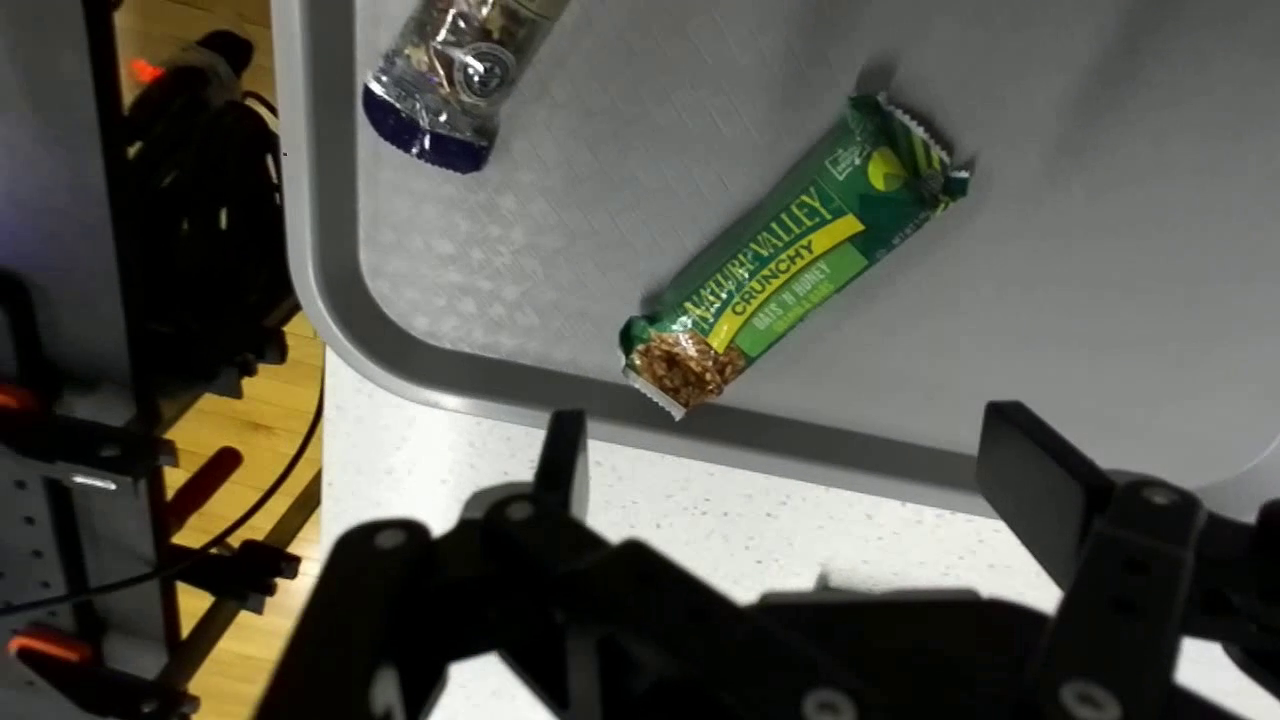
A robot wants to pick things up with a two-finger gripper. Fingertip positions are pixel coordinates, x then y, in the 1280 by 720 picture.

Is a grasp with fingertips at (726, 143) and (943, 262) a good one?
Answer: Yes

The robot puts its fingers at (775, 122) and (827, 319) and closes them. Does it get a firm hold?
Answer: Yes

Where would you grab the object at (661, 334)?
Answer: [[709, 208], [822, 310]]

